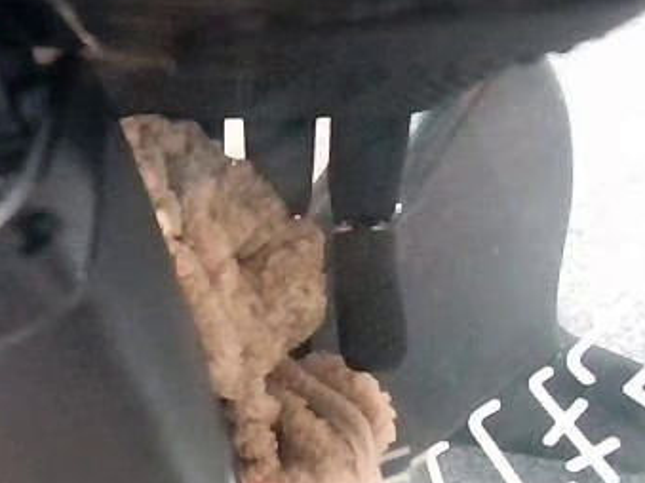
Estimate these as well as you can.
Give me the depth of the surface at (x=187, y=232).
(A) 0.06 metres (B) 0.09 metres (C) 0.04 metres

(B)

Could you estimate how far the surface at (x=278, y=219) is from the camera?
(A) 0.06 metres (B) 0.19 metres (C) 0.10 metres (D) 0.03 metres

(C)

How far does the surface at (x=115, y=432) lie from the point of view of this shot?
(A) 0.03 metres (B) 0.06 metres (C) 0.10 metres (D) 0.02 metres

(B)

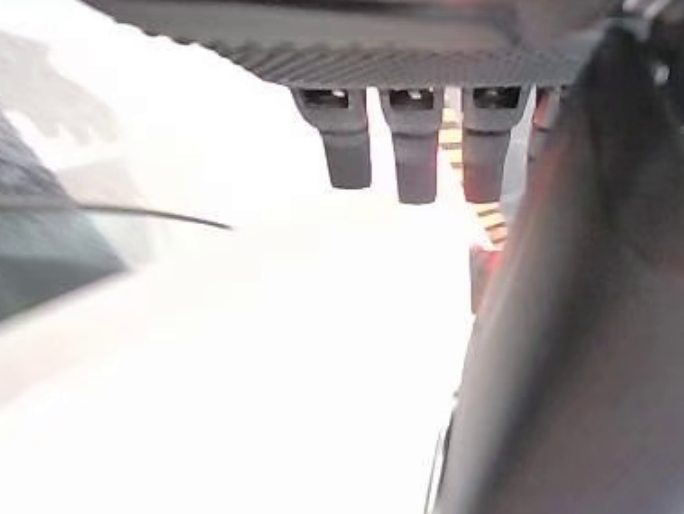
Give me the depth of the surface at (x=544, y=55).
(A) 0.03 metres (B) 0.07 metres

(B)

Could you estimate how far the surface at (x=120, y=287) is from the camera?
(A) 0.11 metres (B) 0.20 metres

(B)

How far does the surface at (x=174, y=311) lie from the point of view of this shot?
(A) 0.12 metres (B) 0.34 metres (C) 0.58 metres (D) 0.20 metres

(D)

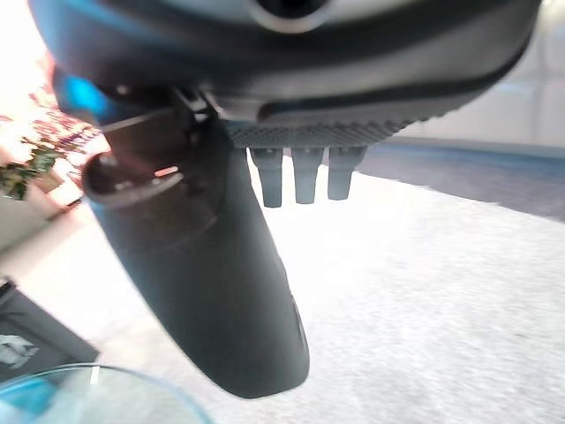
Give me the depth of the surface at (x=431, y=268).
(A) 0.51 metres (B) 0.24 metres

(A)

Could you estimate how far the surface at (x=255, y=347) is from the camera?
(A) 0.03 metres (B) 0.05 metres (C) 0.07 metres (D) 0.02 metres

(C)

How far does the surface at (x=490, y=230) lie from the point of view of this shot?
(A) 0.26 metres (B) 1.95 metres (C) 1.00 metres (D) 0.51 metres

(D)

